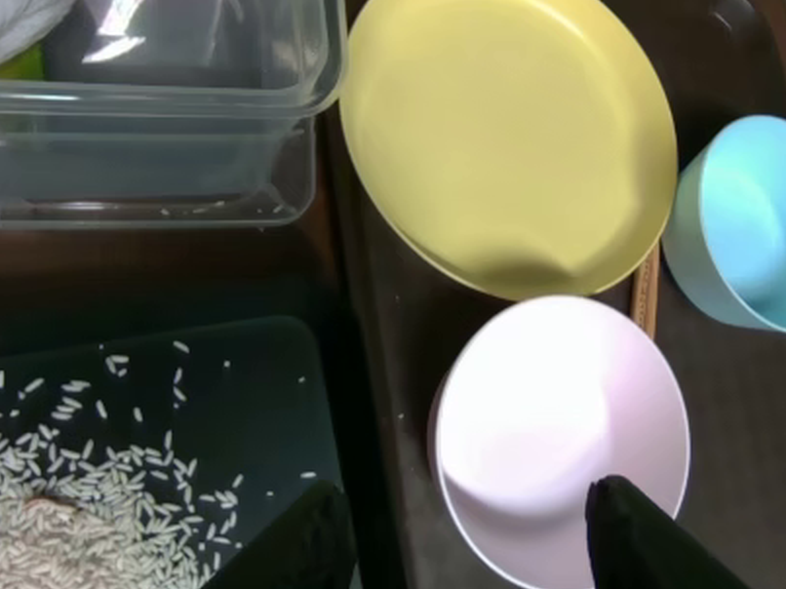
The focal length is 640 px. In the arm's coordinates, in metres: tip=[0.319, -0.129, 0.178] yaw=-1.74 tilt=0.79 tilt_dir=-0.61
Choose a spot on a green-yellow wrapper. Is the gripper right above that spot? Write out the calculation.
Green-yellow wrapper: pixel (14, 63)
Where the gripper would land: (281, 463)
Error right in the image ≈ -0.114 m
Error up in the image ≈ 0.148 m
Image right, in the arm's axes = (cos(yaw), sin(yaw)) = (cos(-1.74), sin(-1.74)) = (-0.168, -0.986)
Image up, in the arm's axes = (-sin(yaw), cos(yaw)) = (0.986, -0.168)
Move = error right * image right + error up * image up = -0.114 * (-0.168, -0.986) + 0.148 * (0.986, -0.168) = (0.165, 0.088) m
New position = tip + move = (0.319, -0.129) + (0.165, 0.088) = (0.484, -0.041) m
Length of the move = sqrt(0.165^2 + 0.088^2) = 0.187 m
Lined up (within 0.02 m)? 0.187 >= 0.02, so no
